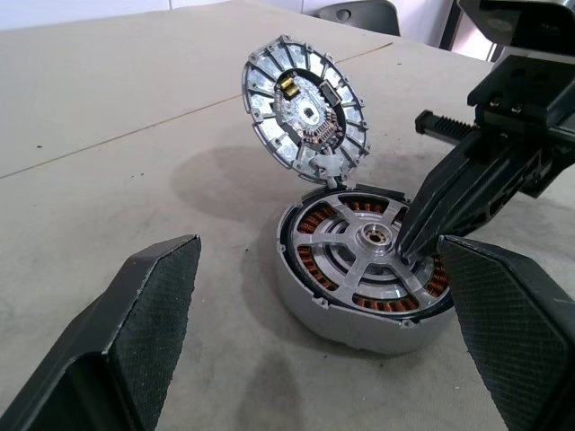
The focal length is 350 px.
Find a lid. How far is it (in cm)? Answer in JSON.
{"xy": [304, 107], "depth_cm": 20.2}
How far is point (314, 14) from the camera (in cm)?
86.3
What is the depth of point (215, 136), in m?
0.29
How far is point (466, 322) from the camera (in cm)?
8.9
